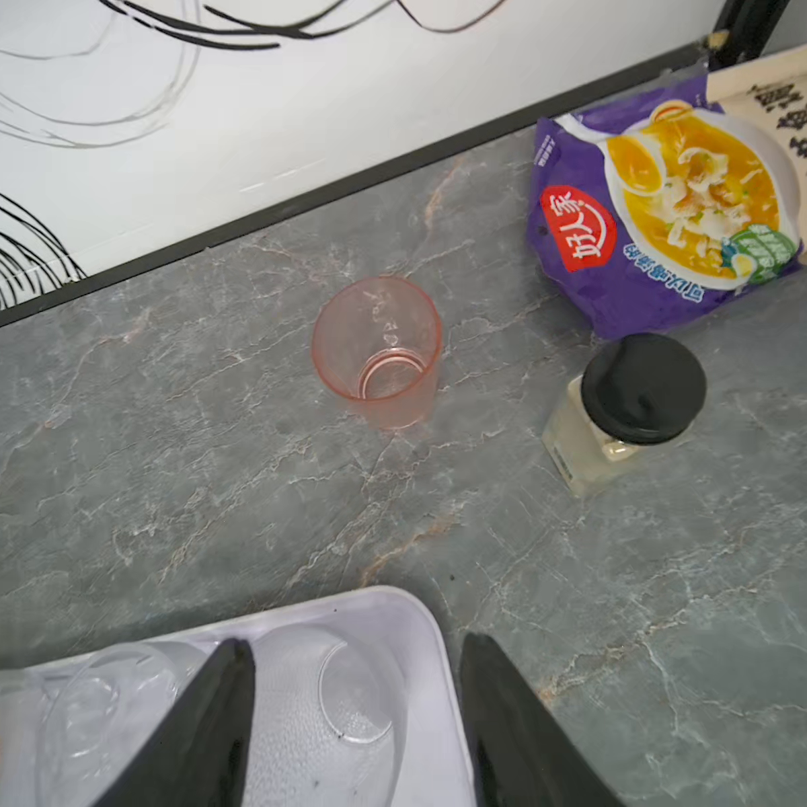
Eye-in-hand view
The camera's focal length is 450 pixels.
Question: In gripper-forward terms, how far away is the small cream bottle at (625, 412) from the tips?
Options: 10 cm | 6 cm
Answer: 10 cm

Question: Needed: the hand-frame displacement taking the fingertips to the purple soup pouch at (702, 210).
Options: left by 23 cm; down by 6 cm; forward by 25 cm | right by 23 cm; up by 6 cm; forward by 25 cm | right by 23 cm; down by 6 cm; forward by 25 cm | left by 23 cm; up by 6 cm; forward by 25 cm
Answer: right by 23 cm; up by 6 cm; forward by 25 cm

Question: How far laterally do the gripper fingers have to travel to be aligned with the small cream bottle at (625, 412)?
Options: left by 11 cm | right by 11 cm
Answer: right by 11 cm

